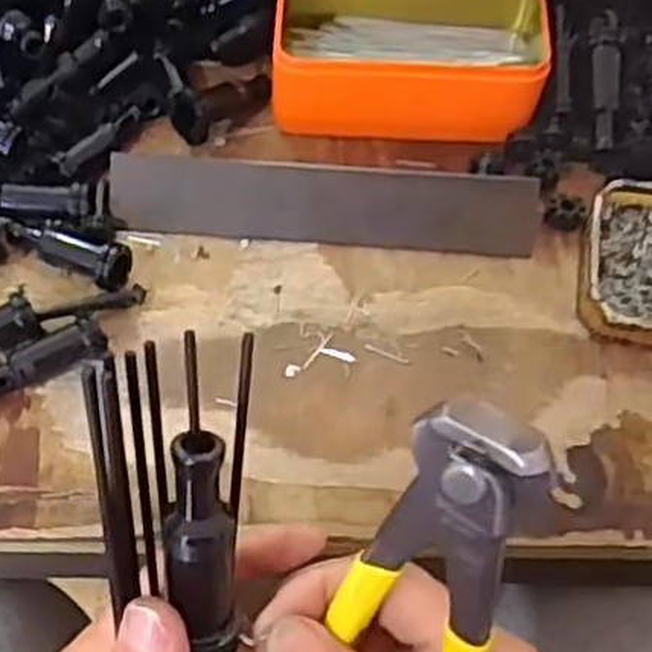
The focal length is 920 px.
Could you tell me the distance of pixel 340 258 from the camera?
0.486 metres

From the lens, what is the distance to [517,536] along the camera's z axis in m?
0.407

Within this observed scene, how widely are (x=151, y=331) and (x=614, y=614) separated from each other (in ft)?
0.874

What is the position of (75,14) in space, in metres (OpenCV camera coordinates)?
(-0.139, -0.171, 0.516)

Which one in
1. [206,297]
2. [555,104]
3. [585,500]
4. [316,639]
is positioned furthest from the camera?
[555,104]

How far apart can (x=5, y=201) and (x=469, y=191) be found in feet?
0.774

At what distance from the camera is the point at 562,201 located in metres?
0.501

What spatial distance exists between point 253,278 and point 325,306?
4.0cm

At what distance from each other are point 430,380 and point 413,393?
1.2cm

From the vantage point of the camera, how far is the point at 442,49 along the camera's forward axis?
55.4 cm

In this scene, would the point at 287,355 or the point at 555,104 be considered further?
the point at 555,104

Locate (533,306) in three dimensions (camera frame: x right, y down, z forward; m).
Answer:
(0.102, -0.008, 0.477)

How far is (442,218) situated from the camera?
0.491m

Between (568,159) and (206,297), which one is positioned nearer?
(206,297)

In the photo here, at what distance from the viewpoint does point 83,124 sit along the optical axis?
51.2 centimetres

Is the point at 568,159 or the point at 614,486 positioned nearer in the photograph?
the point at 614,486

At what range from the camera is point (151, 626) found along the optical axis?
22.7 centimetres

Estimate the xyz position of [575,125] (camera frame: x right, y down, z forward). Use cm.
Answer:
(12.9, -10.4, 52.0)

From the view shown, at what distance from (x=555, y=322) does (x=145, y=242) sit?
8.30 inches

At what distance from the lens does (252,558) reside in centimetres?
26.3

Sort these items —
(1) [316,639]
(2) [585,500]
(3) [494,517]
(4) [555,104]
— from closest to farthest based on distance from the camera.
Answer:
(3) [494,517] < (1) [316,639] < (2) [585,500] < (4) [555,104]

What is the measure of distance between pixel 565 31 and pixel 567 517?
0.901ft

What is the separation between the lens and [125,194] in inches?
19.12
